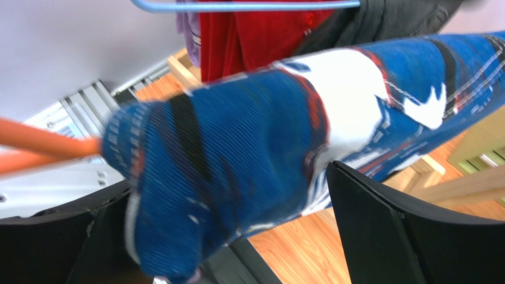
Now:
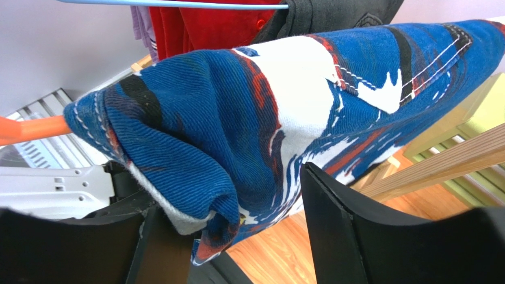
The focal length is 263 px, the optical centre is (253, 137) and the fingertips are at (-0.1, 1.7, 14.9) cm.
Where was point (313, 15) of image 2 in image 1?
[384, 12]
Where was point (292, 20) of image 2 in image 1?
[363, 18]
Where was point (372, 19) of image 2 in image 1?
[441, 13]
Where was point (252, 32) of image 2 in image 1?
[301, 26]
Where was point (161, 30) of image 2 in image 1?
[208, 25]
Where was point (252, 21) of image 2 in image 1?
[302, 14]
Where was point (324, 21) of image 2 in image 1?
[395, 18]
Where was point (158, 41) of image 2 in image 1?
[204, 36]
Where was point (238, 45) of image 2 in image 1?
[286, 43]
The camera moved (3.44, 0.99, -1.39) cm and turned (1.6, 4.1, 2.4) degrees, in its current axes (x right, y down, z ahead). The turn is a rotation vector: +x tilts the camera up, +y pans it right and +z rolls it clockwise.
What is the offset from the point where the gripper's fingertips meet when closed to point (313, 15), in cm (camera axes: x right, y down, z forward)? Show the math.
Match in image 1: (384, 12)
Lens distortion: small
Corrected for the turn = (384, 12) rotated by (-1.6, -4.1, -2.4) degrees = (355, 20)
Parallax in x = 355 - 313 = 42 px
Pixels from centre = 355 - 253 = 102 px
Depth = (focal length * move right - pixels from centre * move ahead) / parallax = (263 * 3.44 - 102 * (-1.39)) / 42 = (904.72 - (-141.78)) / 42 = 1046.5 / 42 = 24.9 cm
Right of the camera = (x - centre x) * depth / focal length = (313 - 253) * 24.9 / 263 = 5.7 cm
Down from the camera = (y - centre y) * depth / focal length = (15 - 137) * 24.9 / 263 = -11.6 cm
Offset = (right, down, depth) - fingertips = (5.7, -11.6, 24.9) - (-0.1, 1.7, 14.9) = (5.8, -13.3, 10.0) cm
Would closing now pinch that exact spot? no
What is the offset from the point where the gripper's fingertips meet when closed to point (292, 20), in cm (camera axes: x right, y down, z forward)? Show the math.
Match in image 1: (363, 18)
Lens distortion: small
Corrected for the turn = (363, 18) rotated by (-1.6, -4.1, -2.4) degrees = (336, 26)
Parallax in x = 336 - 292 = 44 px
Pixels from centre = 336 - 253 = 83 px
Depth = (focal length * move right - pixels from centre * move ahead) / parallax = (263 * 3.44 - 83 * (-1.39)) / 44 = (904.72 - (-115.37)) / 44 = 1020.09 / 44 = 23.2 cm
Right of the camera = (x - centre x) * depth / focal length = (292 - 253) * 23.2 / 263 = 3.4 cm
Down from the camera = (y - centre y) * depth / focal length = (20 - 137) * 23.2 / 263 = -10.3 cm
Offset = (right, down, depth) - fingertips = (3.4, -10.3, 23.2) - (-0.1, 1.7, 14.9) = (3.5, -12.0, 8.3) cm
Would closing now pinch that exact spot? no
